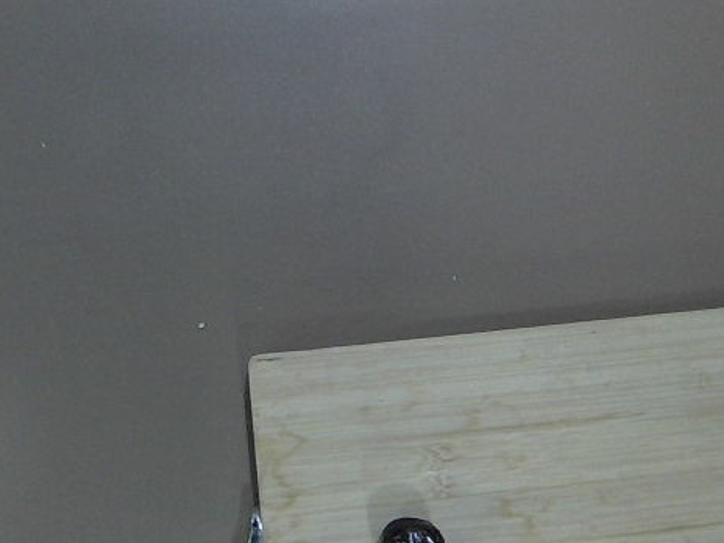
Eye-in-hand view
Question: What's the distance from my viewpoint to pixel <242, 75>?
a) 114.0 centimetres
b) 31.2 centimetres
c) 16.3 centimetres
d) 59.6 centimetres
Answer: b

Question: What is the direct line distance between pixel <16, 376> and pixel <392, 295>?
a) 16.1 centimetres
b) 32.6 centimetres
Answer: a

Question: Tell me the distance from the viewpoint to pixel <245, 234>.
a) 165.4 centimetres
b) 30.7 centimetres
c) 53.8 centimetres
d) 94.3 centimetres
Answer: b

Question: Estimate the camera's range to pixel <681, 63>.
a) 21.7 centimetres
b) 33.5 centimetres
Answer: b

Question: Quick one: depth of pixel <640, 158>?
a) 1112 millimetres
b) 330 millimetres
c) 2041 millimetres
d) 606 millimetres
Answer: b

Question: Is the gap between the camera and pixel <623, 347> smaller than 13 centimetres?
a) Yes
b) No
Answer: b

